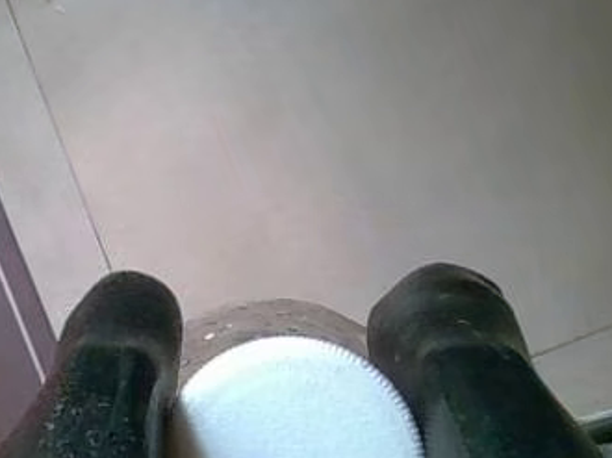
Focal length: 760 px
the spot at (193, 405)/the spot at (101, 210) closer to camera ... the spot at (193, 405)
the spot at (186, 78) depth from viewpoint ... 0.712 metres
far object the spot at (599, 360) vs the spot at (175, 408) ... the spot at (599, 360)
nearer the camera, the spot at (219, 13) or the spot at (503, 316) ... the spot at (503, 316)
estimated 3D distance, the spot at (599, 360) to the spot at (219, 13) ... 0.444 metres
